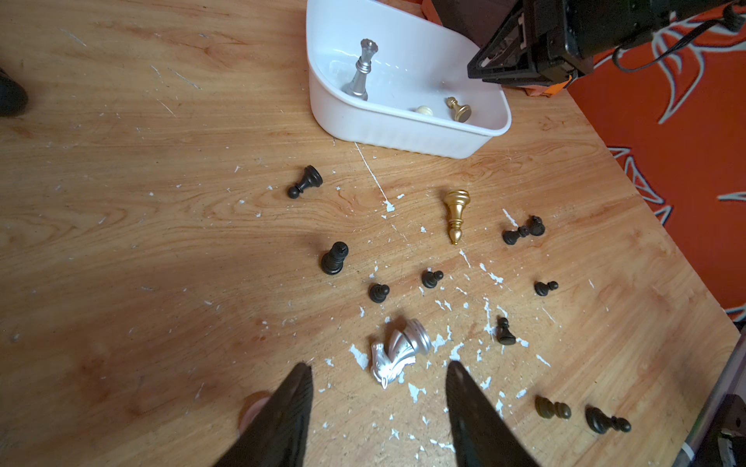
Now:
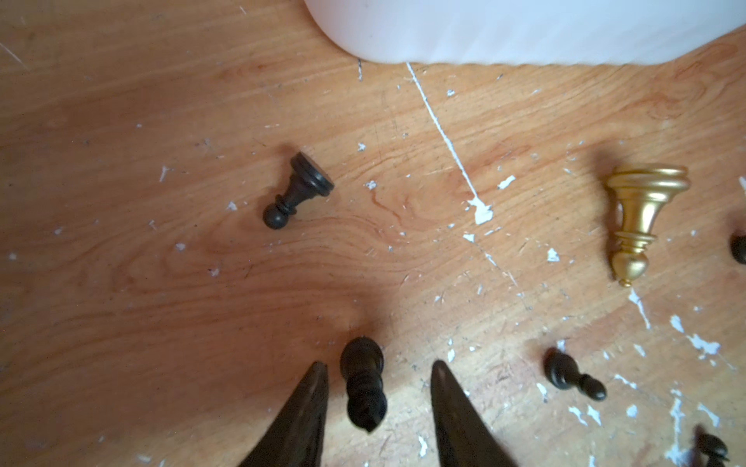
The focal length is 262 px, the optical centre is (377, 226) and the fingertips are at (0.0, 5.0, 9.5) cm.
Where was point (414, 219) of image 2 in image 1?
[358, 205]
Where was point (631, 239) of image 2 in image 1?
[454, 221]
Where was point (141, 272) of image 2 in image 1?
[219, 210]
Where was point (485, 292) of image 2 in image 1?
[392, 241]
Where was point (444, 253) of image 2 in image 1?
[372, 221]
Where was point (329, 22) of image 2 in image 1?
[322, 121]
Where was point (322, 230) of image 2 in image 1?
[313, 204]
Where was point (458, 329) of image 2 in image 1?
[379, 256]
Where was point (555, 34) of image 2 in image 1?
[415, 138]
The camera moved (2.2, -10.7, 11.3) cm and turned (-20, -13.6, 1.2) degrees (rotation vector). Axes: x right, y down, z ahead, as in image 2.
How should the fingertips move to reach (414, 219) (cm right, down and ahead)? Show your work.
Match in image 1: (358, 205)
Lens distortion: small
Corrected for the turn = (358, 205) rotated by (20, 13.6, -1.2) degrees = (421, 105)
Shift in y = 105 - 219 = -114 px
Pixels from centre = 105 - 226 = -121 px
Depth = (focal length × move down - pixels from centre × move ahead) / shift = (262 × (-10.7) - (-121) × 11.3) / (-114) = (-2803.4 - (-1367.3)) / (-114) = -1436.1 / (-114) = 12.6 cm
Right of the camera = (x - centre x) × depth / focal length = (414 - 377) × 12.6 / 262 = 1.8 cm
Down from the camera = (y - centre y) × depth / focal length = (219 - 226) × 12.6 / 262 = -0.3 cm
Offset = (right, down, depth) - fingertips = (1.8, -0.3, 12.6) - (0.0, 5.0, 9.5) = (1.8, -5.3, 3.1) cm
Would closing now pinch that exact spot? no
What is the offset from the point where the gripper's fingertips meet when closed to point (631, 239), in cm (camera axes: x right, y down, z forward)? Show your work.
Match in image 1: (454, 221)
Lens distortion: small
Corrected for the turn = (454, 221) rotated by (20, 13.6, -1.2) degrees = (537, 115)
Shift in y = 115 - 239 = -124 px
Pixels from centre = 115 - 226 = -111 px
Depth = (focal length × move down - pixels from centre × move ahead) / shift = (262 × (-10.7) - (-111) × 11.3) / (-124) = (-2803.4 - (-1254.3)) / (-124) = -1549.1 / (-124) = 12.5 cm
Right of the camera = (x - centre x) × depth / focal length = (631 - 377) × 12.5 / 262 = 12.1 cm
Down from the camera = (y - centre y) × depth / focal length = (239 - 226) × 12.5 / 262 = 0.6 cm
Offset = (right, down, depth) - fingertips = (12.1, 0.6, 12.5) - (0.0, 5.0, 9.5) = (12.1, -4.4, 3.0) cm
Would closing now pinch that exact spot? no
